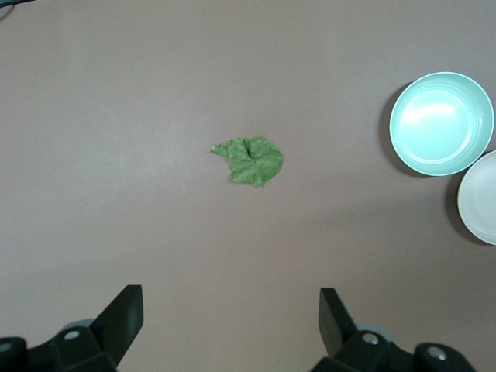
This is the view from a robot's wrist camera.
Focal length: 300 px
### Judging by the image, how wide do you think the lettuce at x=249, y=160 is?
10.3 centimetres.

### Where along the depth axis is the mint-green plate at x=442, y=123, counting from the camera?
59.6 centimetres.

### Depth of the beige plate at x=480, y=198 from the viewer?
60.5 centimetres.

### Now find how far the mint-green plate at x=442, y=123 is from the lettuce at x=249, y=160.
39.2 centimetres.

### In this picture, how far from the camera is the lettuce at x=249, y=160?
60.7 centimetres.

